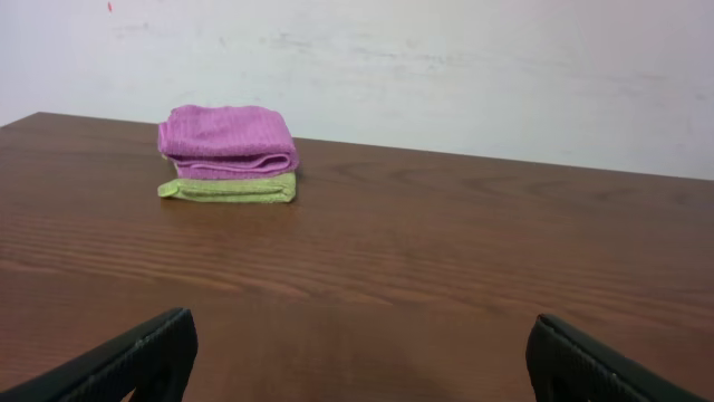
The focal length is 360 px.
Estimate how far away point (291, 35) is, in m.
0.553
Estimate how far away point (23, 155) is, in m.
0.482
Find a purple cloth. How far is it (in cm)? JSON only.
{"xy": [227, 143], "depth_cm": 42.9}
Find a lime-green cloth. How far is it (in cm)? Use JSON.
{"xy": [259, 190], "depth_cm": 43.6}
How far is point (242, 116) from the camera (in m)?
0.471
